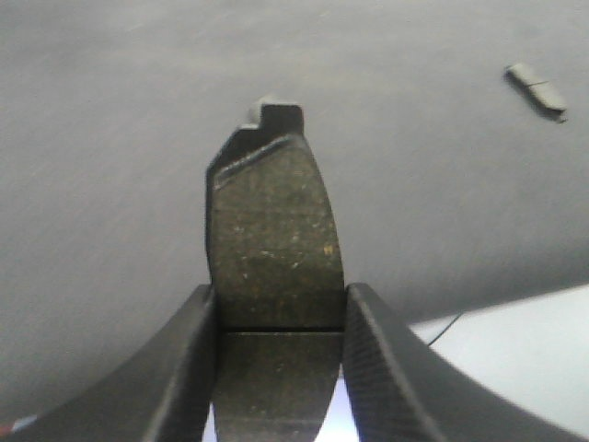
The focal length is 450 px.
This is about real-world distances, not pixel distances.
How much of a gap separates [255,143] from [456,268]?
0.354 metres

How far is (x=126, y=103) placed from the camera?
0.523 metres

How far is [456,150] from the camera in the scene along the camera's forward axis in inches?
20.70

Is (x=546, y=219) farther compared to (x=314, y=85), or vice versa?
(x=314, y=85)

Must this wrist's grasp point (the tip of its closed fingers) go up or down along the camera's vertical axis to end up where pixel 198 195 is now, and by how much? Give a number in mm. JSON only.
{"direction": "up", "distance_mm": 37}

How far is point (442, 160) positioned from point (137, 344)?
1.206ft

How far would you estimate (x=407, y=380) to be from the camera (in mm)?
75

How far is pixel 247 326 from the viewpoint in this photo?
0.396 ft

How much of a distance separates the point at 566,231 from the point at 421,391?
477 mm

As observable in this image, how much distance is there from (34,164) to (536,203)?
51.7cm

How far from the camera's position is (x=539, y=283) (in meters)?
0.437

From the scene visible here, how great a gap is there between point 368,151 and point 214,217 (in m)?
0.409

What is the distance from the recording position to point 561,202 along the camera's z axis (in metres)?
0.491

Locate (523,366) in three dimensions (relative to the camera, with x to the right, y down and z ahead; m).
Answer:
(0.554, 0.380, 1.062)

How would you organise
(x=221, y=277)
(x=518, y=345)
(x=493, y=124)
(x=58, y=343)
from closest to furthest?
1. (x=221, y=277)
2. (x=58, y=343)
3. (x=493, y=124)
4. (x=518, y=345)

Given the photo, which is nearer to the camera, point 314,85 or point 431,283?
point 431,283

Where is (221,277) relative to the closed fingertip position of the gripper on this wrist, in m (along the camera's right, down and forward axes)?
(-0.017, -0.010, 0.000)

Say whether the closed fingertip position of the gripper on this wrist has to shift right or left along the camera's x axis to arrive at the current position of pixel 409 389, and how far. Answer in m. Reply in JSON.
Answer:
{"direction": "right", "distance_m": 0.019}

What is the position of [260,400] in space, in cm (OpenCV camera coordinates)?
(-0.7, 5.6, 12.9)

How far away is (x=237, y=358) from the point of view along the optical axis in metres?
0.122

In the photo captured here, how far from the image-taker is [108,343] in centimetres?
35.3

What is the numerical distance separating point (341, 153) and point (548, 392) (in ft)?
2.975

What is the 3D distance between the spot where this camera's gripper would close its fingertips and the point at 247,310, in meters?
0.010

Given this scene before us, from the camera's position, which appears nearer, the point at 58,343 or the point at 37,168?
the point at 58,343

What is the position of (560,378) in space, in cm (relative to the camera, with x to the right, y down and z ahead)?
(63.9, 40.8, 106.0)

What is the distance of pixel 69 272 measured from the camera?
1.257 feet

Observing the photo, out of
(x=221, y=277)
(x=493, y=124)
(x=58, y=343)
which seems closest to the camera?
(x=221, y=277)
